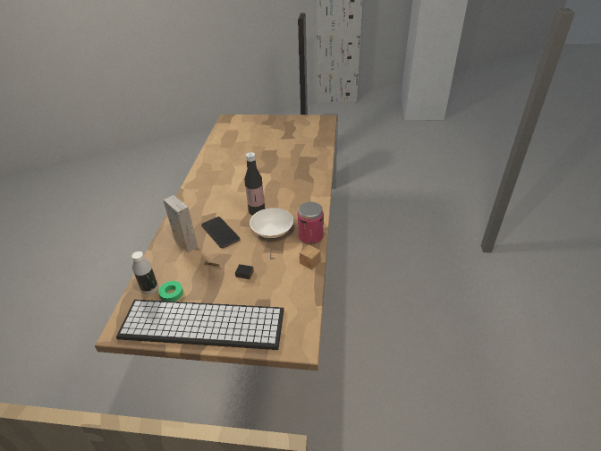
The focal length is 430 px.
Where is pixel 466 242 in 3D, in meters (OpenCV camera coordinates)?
(0.914, 0.096, 2.417)

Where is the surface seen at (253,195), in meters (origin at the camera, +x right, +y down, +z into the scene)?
(-0.162, -0.103, 1.464)

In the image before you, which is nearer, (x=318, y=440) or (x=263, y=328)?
(x=263, y=328)

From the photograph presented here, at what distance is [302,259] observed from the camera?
131.0 centimetres

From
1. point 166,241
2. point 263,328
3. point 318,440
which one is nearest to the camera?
point 263,328

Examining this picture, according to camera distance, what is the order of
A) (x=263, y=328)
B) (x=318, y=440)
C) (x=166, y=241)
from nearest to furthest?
(x=263, y=328), (x=166, y=241), (x=318, y=440)

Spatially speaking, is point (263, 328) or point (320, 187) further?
point (320, 187)

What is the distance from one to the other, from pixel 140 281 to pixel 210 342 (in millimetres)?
288

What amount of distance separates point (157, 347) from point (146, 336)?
0.04 m

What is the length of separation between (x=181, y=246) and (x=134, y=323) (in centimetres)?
33.0

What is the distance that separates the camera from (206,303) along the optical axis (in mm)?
1197

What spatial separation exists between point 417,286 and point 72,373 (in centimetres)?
164.8

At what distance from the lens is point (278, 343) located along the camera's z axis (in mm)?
1094

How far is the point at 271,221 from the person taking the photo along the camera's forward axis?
148.4 centimetres

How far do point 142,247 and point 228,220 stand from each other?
117.2cm

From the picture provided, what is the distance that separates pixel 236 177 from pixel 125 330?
782 millimetres

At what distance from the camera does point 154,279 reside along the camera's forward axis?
123.6cm

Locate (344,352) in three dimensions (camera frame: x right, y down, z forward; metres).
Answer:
(0.192, 0.555, 1.895)

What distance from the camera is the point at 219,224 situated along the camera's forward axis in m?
1.48

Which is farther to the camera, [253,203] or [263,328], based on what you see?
[253,203]

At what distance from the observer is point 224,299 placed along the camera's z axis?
1.23 meters

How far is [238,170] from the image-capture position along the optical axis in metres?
1.76

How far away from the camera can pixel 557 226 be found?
250.0cm
